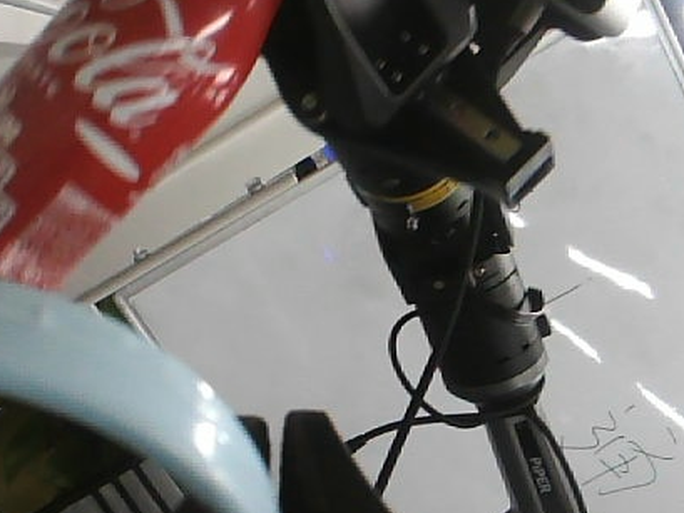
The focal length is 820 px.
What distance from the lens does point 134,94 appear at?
0.644 feet

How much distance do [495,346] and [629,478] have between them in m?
1.01

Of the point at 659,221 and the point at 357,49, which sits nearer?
the point at 357,49

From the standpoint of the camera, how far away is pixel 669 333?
4.273 feet

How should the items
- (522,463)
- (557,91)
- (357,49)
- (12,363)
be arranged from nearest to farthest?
(12,363) → (357,49) → (522,463) → (557,91)

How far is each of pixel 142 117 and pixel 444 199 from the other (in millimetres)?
222

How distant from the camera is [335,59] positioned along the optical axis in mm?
286

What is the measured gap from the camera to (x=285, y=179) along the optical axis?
1208 mm

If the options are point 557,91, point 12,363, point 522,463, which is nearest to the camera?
point 12,363

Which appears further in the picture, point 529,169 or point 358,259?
point 358,259

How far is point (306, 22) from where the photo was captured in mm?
275

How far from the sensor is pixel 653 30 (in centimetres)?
120.9

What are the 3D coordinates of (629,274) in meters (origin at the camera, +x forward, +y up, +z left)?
(1.278, -0.028, -0.427)

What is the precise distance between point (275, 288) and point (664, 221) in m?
0.58

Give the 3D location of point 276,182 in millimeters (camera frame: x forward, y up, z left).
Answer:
(1206, 109, 98)

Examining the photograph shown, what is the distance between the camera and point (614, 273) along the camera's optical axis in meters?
1.27

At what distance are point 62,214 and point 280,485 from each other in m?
0.11

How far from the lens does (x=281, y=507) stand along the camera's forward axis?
96mm

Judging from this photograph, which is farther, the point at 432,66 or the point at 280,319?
the point at 280,319

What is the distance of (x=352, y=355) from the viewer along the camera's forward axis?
1.27 metres

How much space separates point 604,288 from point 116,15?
1171 mm

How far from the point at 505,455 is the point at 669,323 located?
912 millimetres

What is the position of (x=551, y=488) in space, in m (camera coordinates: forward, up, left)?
(0.480, -0.132, -0.117)
